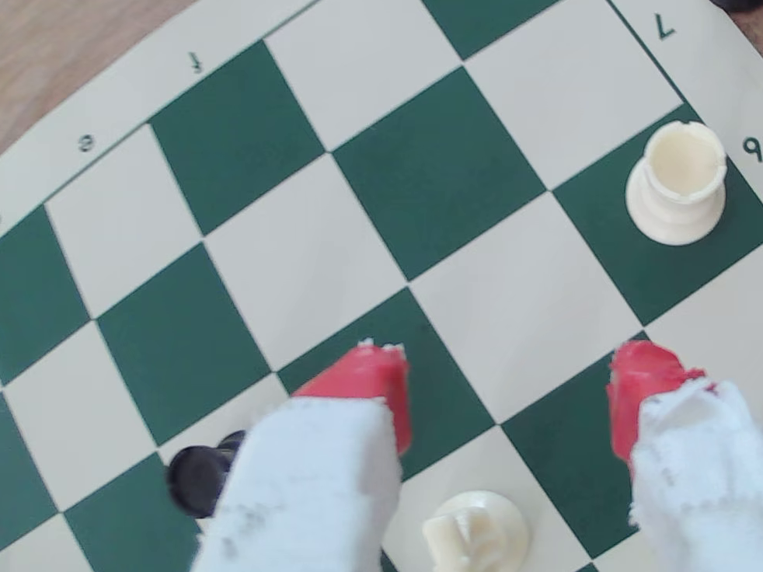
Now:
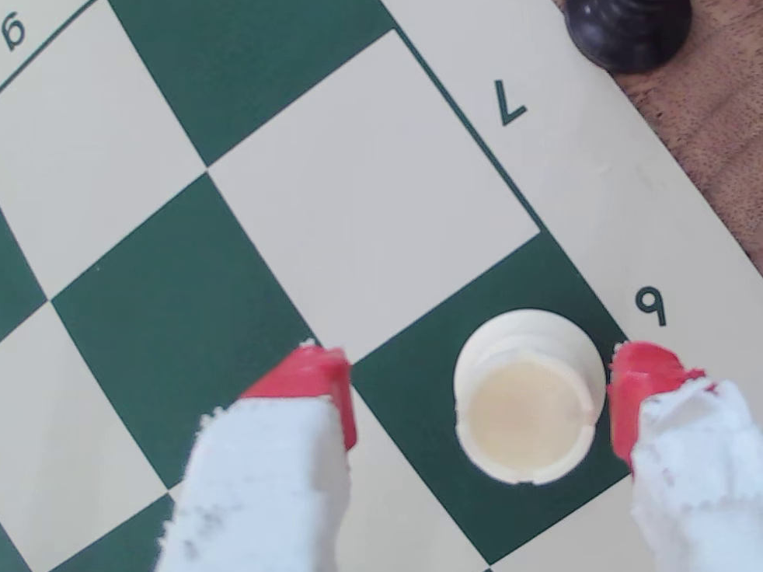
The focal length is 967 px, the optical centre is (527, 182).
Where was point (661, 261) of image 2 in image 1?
[760, 122]
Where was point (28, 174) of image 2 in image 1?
[323, 67]
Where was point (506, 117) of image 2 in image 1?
[662, 35]
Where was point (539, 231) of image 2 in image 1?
[682, 103]
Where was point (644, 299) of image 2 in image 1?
[748, 145]
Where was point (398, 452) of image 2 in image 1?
[590, 245]
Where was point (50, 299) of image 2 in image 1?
[335, 150]
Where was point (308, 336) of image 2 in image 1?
[532, 168]
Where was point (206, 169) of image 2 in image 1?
[462, 63]
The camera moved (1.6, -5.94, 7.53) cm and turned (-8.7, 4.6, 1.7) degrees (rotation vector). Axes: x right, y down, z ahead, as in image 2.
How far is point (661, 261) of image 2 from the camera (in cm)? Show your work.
Same point in image 1: (760, 122)
Lens distortion: small
With the camera's turn undone = (760, 122) rotated by (8.7, -4.6, -1.7) degrees = (679, -32)
Disparity in y = -32 − 261 = -293 px
Pixels from centre = -32 − 182 = -214 px
Depth = (focal length × move down − pixels from centre × move ahead) / disparity = (967 × (-5.94) − (-214) × 7.53) / (-293) = (-5743.98 − (-1611.42)) / (-293) = -4132.56 / (-293) = 14.1 cm
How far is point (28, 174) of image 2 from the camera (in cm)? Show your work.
Same point in image 1: (323, 67)
Lens distortion: too large to triangulate
Depth ≈ 14.4 cm
